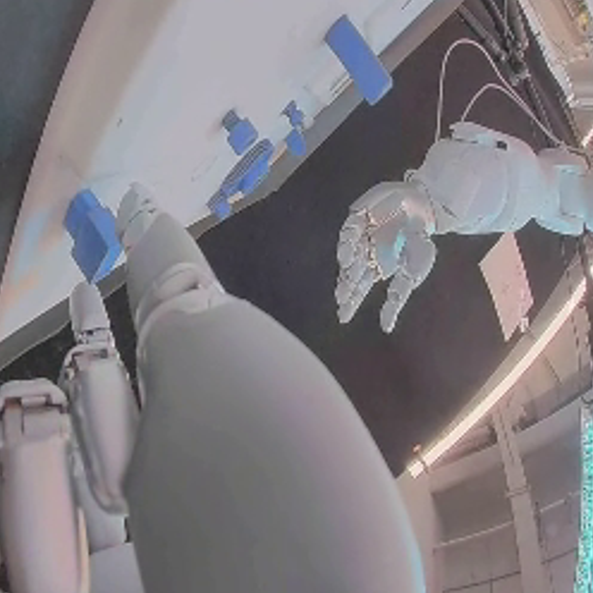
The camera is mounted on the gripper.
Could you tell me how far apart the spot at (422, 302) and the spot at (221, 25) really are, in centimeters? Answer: 123.1 cm
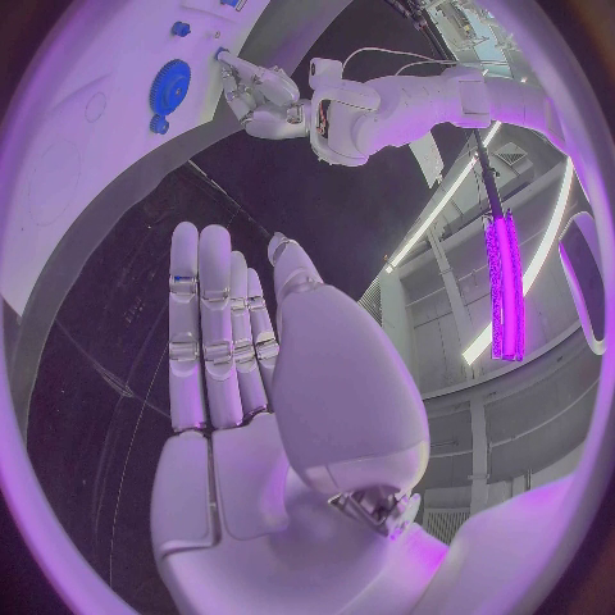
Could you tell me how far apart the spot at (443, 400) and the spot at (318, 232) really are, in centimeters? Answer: 188.8 cm
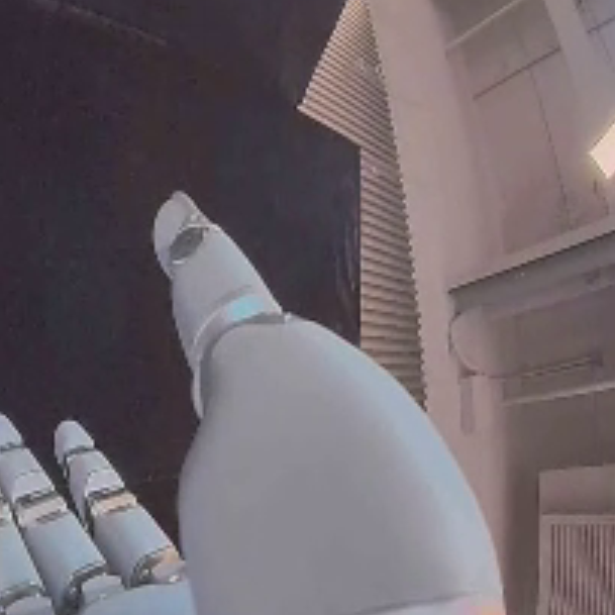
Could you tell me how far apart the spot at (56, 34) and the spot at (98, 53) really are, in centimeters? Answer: 10.3 cm
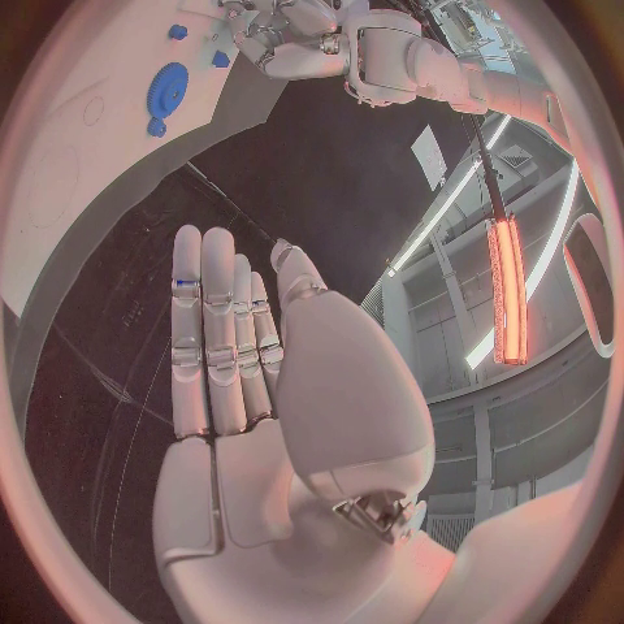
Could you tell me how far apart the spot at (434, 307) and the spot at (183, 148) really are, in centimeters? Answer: 324.9 cm
